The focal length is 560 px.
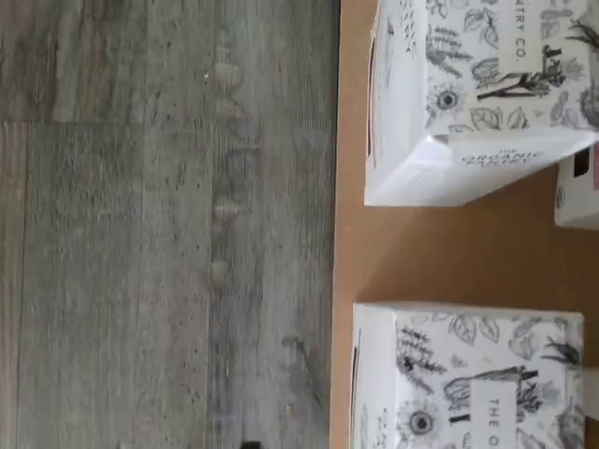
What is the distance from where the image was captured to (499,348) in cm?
18.6

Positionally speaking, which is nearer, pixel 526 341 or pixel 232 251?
pixel 526 341

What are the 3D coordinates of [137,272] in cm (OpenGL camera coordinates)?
(-13.3, -2.9, -44.0)

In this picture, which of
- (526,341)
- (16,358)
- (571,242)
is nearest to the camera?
(526,341)

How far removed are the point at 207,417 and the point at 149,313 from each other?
0.091m

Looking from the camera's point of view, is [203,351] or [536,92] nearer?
[536,92]

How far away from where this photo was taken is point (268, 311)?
1.452 feet

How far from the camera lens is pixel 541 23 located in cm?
19.6

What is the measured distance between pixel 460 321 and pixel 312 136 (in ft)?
0.962

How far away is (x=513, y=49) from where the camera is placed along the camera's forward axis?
0.196 metres

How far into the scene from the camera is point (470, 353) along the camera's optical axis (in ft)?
0.611

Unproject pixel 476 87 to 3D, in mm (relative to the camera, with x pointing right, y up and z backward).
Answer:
(58, 51, -196)

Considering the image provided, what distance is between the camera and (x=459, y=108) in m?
0.196

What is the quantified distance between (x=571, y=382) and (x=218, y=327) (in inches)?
11.79

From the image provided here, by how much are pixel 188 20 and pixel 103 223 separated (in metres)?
0.177

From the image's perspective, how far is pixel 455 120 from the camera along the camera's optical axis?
196 mm

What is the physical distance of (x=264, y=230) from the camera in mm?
448

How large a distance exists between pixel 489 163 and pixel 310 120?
0.837 ft

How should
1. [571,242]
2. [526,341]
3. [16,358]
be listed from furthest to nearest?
[16,358] → [571,242] → [526,341]

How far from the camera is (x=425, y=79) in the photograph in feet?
0.658

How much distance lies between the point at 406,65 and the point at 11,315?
0.361 m

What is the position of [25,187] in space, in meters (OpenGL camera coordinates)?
(-0.220, 0.037, -0.443)

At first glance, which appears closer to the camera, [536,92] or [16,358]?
[536,92]
